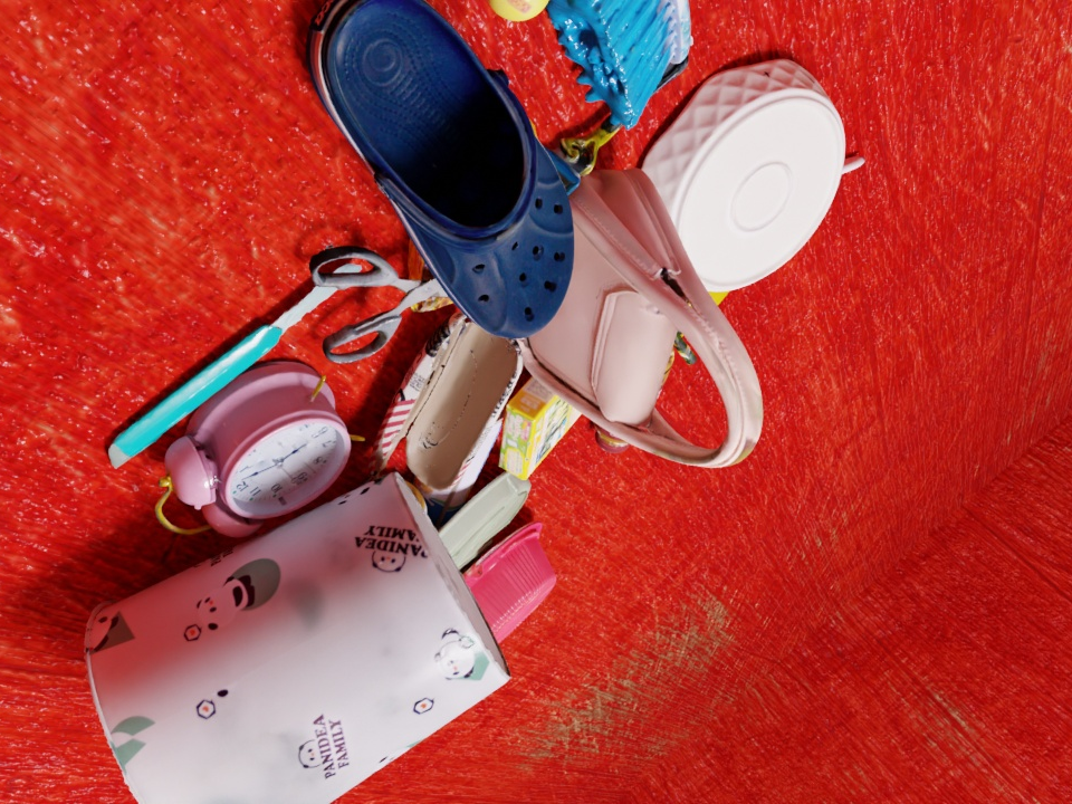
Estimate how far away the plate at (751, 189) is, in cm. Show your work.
Edges: (707, 81), (796, 253)
True size across the line of sight ≈ 16.3 cm
Size in pixels = √((796 - 707)² + (253 - 81)²) = 194 px
Focal length ≈ 1020 px
Distance from the camera = focal length × true size / size in pixels = 1020 × 16.3 / 194 = 85.7 cm
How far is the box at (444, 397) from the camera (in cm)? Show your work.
Edges: (508, 339), (431, 496)
True size across the line of sight ≈ 14.2 cm
Size in pixels = √((508 - 431)² + (496 - 339)²) = 175 px
Distance from the camera = focal length × true size / size in pixels = 1020 × 14.2 / 175 = 82.8 cm
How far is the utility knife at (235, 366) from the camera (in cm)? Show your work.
Edges: (109, 459), (331, 287)
True size across the line of sight ≈ 19.4 cm
Size in pixels = √((331 - 109)² + (459 - 287)²) = 281 px
Distance from the camera = focal length × true size / size in pixels = 1020 × 19.4 / 281 = 70.4 cm
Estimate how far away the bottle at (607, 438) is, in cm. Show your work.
Edges: (677, 353), (594, 437)
True size across the line of sight ≈ 11.7 cm
Size in pixels = √((677 - 594)² + (437 - 353)²) = 118 px
Distance from the camera = focal length × true size / size in pixels = 1020 × 11.7 / 118 = 101.1 cm
